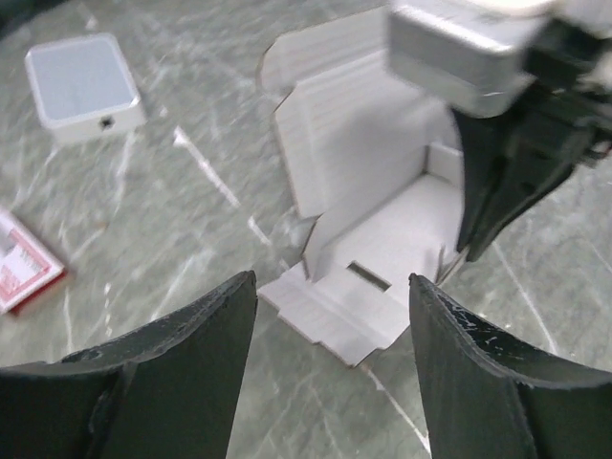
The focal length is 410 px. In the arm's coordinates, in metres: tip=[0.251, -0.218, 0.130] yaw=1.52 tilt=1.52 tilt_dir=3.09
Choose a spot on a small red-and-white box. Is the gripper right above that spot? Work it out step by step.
Small red-and-white box: pixel (5, 260)
Going straight down, the gripper lands at: (320, 378)
Gap right in the picture: about -0.196 m
Gap up in the picture: about 0.057 m
Picture right, in the arm's axes = (cos(yaw), sin(yaw)) = (cos(1.52), sin(1.52)) = (0.051, 0.999)
Picture up, in the arm's axes = (-sin(yaw), cos(yaw)) = (-0.999, 0.051)
Move = gap right * picture right + gap up * picture up = -0.196 * (0.051, 0.999) + 0.057 * (-0.999, 0.051) = (-0.067, -0.193) m
Goal = tip + move = (0.251, -0.218) + (-0.067, -0.193) = (0.184, -0.411) m
Length of the move = sqrt((-0.067)^2 + (-0.193)^2) = 0.204 m
Lined up (within 0.02 m)? 0.204 >= 0.02, so no
